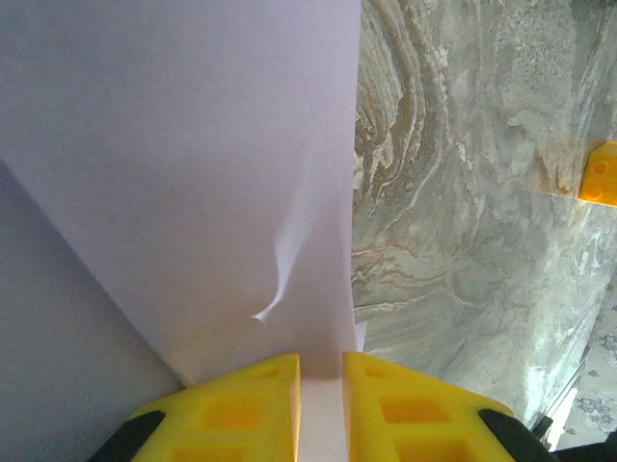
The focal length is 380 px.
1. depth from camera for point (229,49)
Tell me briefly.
6.0 cm or so.
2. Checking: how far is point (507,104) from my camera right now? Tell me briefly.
Point (507,104) sits about 13.5 cm away.
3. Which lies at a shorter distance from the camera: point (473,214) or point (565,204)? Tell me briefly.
The closer one is point (473,214).
